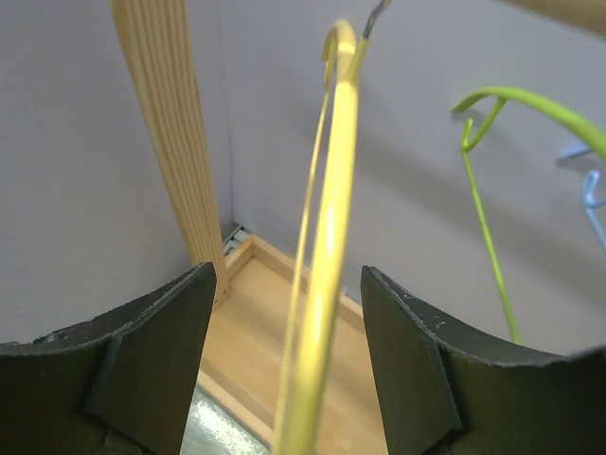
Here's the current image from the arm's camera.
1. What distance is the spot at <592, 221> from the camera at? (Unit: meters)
Its depth is about 0.332m.
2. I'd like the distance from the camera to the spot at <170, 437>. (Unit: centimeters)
The spot at <170, 437> sits about 10.3cm away.
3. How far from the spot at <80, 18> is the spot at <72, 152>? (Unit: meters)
Just about 0.116m.
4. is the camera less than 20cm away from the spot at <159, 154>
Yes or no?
No
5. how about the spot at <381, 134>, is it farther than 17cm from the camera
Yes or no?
Yes
